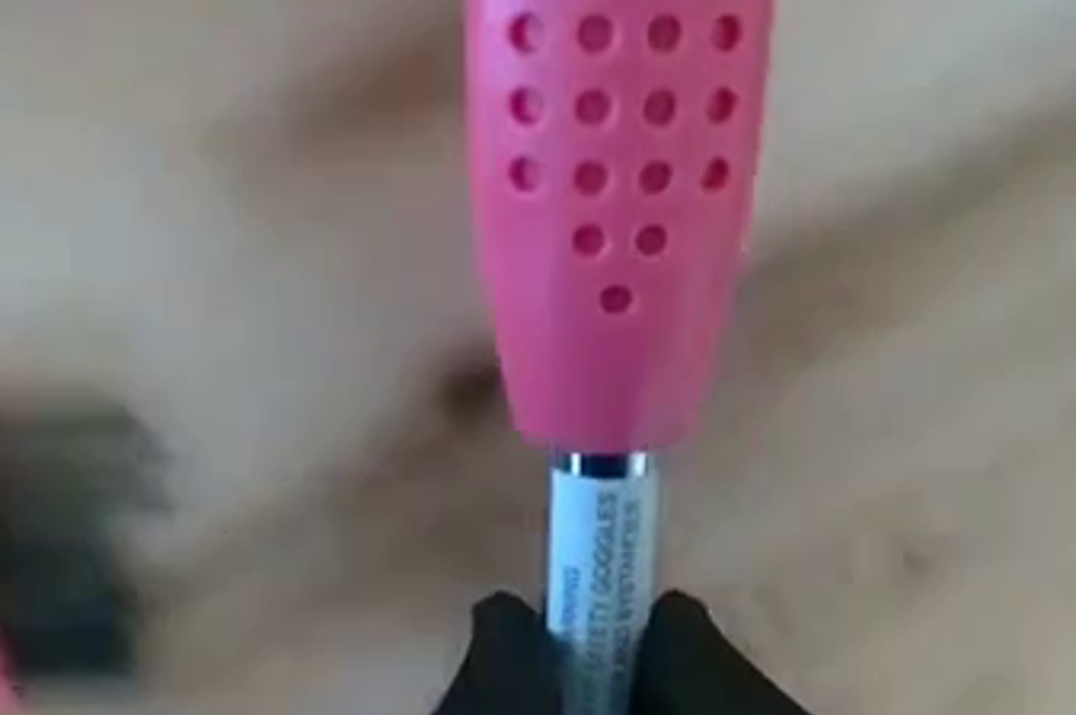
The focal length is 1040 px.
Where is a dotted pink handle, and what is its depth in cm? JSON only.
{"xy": [617, 4], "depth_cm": 7.3}
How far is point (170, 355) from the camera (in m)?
0.100
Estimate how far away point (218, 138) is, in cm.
9.4
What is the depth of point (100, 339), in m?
0.099
